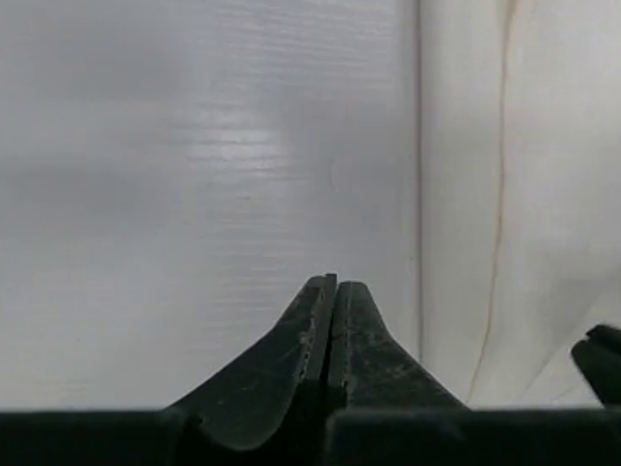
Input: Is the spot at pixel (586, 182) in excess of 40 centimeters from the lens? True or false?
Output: False
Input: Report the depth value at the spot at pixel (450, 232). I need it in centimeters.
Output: 26.2 centimeters
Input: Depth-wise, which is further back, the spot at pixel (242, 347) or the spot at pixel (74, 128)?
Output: The spot at pixel (242, 347)
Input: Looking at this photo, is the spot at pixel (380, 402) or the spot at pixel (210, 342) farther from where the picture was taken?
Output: The spot at pixel (210, 342)
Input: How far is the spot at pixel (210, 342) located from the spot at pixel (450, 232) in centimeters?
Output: 10.1 centimeters
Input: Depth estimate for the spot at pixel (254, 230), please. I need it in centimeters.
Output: 23.1 centimeters
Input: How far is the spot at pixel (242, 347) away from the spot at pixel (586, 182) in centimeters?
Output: 15.9 centimeters
